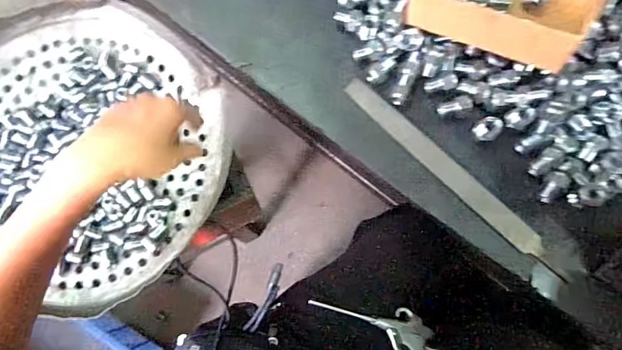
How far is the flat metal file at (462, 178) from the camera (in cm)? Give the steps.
Endpoints: (343, 89), (580, 270)
True size ≈ 31.0 cm
Size in pixels = √((580 - 343)² + (270 - 89)²) = 298 px
Focal length ≈ 420 px
Depth = focal length · true size / size in pixels = 420 · 31.0 / 298 = 43.7 cm
